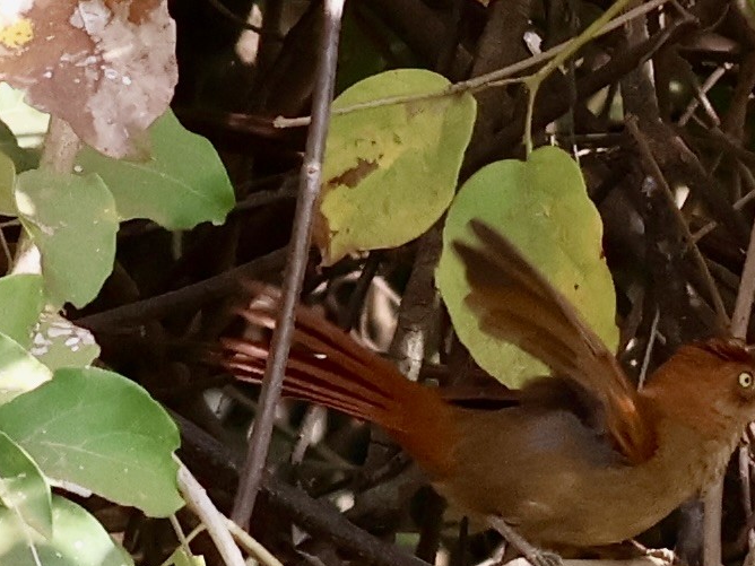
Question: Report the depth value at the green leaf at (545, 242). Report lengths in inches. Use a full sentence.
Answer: From where the picture was taken, the green leaf at (545, 242) is about 28.4 in away.

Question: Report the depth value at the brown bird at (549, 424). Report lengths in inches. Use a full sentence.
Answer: From where the picture was taken, the brown bird at (549, 424) is about 35.3 in away.

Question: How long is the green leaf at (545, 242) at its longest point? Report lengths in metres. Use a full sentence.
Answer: From one end to the other, the green leaf at (545, 242) is roughly 0.075 m.

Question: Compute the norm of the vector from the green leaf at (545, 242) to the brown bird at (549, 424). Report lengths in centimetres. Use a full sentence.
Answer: As the crow flies, the green leaf at (545, 242) to the brown bird at (549, 424) is 18.5 cm.

